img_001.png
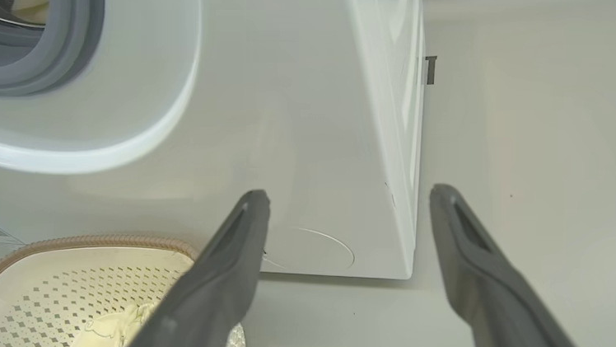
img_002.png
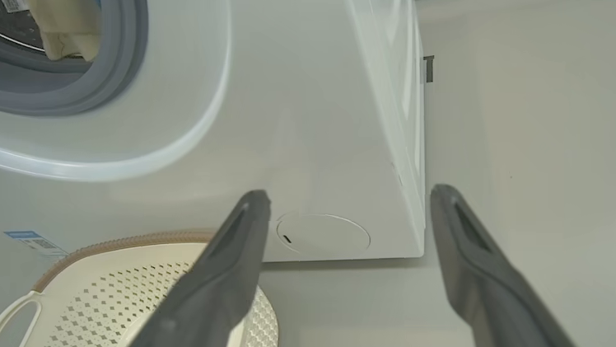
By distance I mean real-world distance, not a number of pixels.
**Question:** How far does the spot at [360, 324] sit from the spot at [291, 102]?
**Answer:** 29.4 cm.

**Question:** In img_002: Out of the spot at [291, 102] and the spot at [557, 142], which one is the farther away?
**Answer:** The spot at [557, 142].

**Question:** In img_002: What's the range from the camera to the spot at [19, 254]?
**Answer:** 78.9 cm.

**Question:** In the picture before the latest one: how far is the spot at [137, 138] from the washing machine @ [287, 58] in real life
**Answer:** 18.0 cm.

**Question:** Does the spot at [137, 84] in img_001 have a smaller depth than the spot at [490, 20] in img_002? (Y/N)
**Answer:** Y.

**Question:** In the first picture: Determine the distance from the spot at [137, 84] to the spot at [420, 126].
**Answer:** 38.0 cm.

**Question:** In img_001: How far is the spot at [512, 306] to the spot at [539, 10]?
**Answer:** 81.7 cm.

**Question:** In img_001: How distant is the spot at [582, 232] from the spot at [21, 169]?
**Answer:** 59.3 cm.

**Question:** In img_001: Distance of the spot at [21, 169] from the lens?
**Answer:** 41.2 cm.

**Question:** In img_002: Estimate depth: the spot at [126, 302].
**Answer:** 57.9 cm.

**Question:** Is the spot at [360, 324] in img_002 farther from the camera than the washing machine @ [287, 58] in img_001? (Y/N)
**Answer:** Y.

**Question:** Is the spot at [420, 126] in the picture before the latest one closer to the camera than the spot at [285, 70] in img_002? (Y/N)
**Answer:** N.

